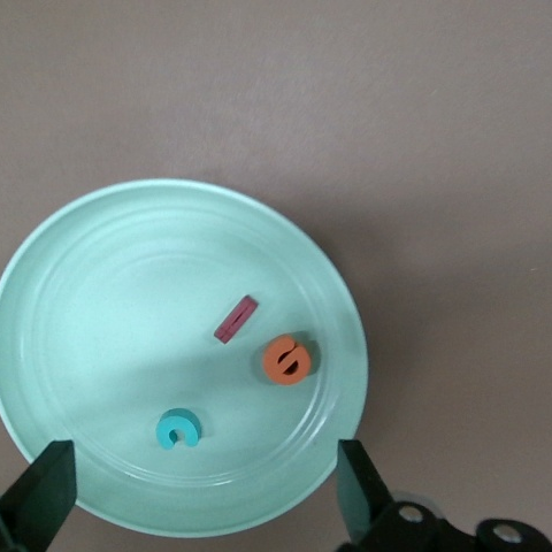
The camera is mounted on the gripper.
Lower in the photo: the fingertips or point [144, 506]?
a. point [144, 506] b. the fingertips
a
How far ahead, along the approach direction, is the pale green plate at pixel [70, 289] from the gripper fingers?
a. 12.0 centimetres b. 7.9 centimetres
b
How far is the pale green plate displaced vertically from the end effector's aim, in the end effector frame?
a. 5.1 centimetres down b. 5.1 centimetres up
b
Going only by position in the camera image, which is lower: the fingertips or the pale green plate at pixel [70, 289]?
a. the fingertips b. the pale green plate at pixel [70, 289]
a
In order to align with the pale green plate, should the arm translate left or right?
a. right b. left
b
